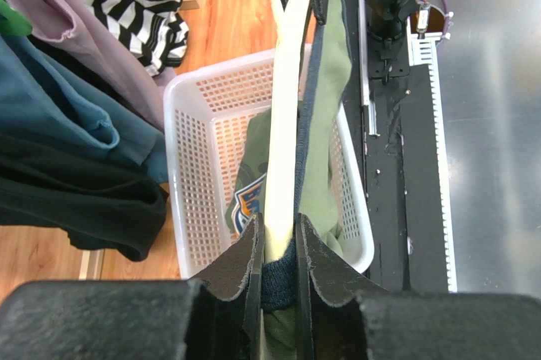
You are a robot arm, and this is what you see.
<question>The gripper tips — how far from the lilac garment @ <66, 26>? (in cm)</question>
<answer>approx 33.5 cm</answer>
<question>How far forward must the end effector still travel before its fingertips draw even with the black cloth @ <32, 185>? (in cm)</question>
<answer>Approx. 8.4 cm.</answer>
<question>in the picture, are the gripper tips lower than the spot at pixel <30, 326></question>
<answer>No.</answer>
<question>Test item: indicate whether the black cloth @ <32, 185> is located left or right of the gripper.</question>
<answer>That's left.</answer>
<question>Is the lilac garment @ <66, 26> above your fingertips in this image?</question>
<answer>Yes.</answer>
